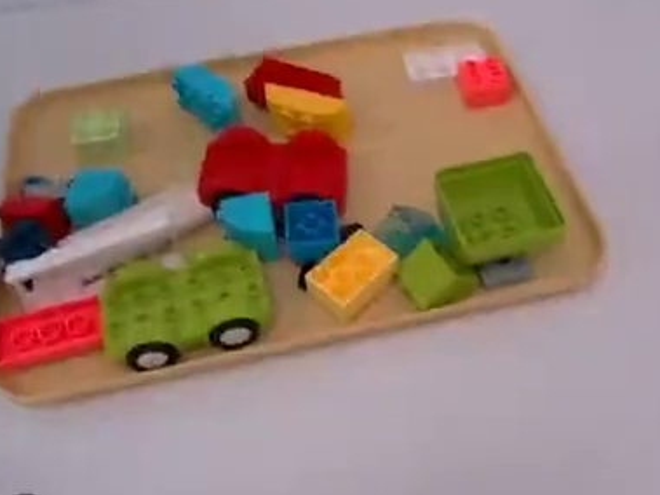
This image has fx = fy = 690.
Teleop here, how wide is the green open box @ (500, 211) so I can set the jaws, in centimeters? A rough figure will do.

Just about 7 cm.

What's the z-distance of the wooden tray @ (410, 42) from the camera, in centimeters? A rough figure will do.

The depth is 56 cm.

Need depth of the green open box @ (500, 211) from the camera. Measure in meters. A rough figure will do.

About 0.43 m.

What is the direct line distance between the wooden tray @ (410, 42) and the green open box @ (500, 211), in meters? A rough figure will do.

Looks like 0.20 m.

